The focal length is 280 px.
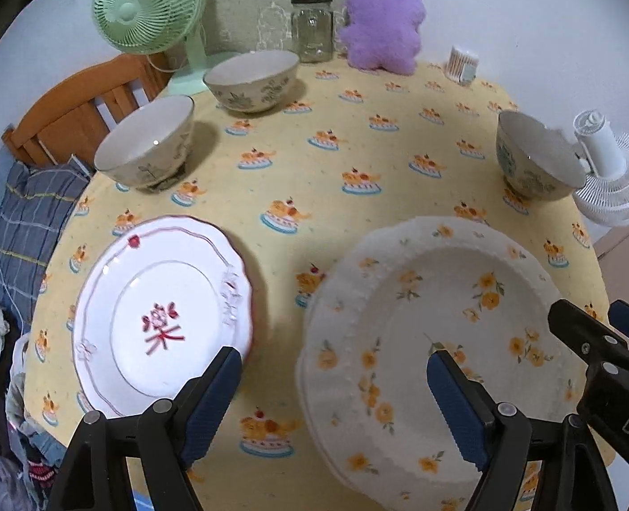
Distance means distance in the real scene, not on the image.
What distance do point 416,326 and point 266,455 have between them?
0.14 m

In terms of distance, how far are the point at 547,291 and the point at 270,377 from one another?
8.65 inches

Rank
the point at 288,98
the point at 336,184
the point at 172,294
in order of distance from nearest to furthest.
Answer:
1. the point at 172,294
2. the point at 336,184
3. the point at 288,98

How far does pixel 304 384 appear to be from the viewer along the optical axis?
13.7 centimetres

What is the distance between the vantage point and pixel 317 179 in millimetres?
262

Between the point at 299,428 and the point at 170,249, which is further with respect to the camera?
the point at 170,249

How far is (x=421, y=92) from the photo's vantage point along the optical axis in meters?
0.36

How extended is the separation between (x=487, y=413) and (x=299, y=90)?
16.77 inches

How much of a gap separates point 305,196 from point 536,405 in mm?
262

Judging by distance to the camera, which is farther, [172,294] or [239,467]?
[172,294]

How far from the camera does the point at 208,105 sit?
14.05 inches

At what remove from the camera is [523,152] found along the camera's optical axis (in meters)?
0.19

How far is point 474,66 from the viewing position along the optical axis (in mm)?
351

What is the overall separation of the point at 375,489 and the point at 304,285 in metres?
0.15

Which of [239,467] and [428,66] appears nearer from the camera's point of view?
[239,467]

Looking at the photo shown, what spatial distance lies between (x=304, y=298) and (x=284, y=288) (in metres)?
0.02

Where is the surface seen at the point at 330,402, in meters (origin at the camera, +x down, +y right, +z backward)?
(0.078, 0.008, -0.130)

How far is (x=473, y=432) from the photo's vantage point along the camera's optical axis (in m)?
0.06

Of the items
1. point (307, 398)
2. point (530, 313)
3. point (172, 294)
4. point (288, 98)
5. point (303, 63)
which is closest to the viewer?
point (307, 398)

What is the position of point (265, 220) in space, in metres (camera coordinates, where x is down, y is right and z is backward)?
(-0.031, -0.044, -0.240)

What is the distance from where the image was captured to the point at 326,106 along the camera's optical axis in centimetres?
33.1

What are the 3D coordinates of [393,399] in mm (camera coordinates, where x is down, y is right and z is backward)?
(89, 48, -148)

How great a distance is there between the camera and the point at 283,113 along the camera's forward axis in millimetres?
326
